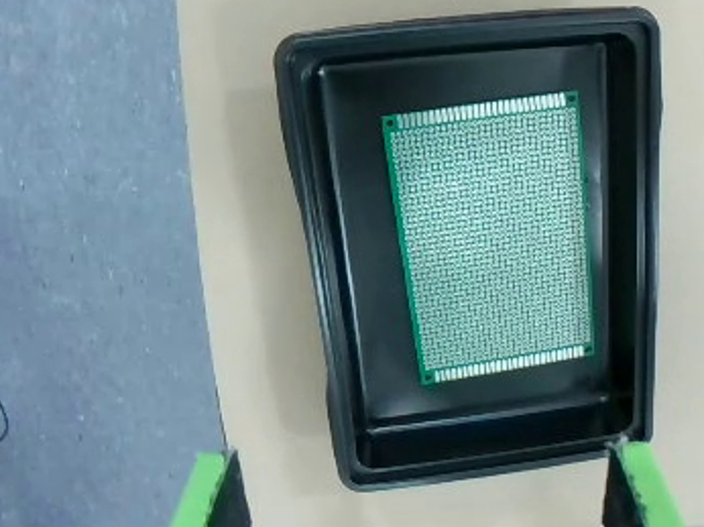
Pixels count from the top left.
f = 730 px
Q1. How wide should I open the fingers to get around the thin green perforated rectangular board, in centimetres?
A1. 7.8 cm

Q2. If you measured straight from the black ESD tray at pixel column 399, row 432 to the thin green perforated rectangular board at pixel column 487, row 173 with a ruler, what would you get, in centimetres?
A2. 12.1 cm

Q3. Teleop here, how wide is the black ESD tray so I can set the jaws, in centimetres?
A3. 13.1 cm

